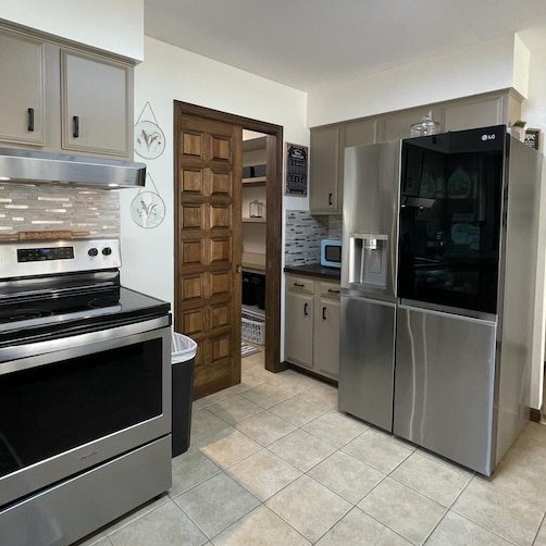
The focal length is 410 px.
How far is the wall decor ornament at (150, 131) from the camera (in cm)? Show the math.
Edges: (147, 102), (150, 160)
Real size ≈ 38.4 cm
Size in pixels = sqrt((150 - 147)^2 + (160 - 102)^2) = 58 px
Distance = focal length * real size / size in pixels = 410 * 38.4 / 58 = 271.4 cm
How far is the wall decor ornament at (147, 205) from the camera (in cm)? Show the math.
Edges: (147, 173), (147, 230)
Real size ≈ 37.6 cm
Size in pixels = 230 - 173 = 57 px
Distance = focal length * real size / size in pixels = 410 * 37.6 / 57 = 270.5 cm
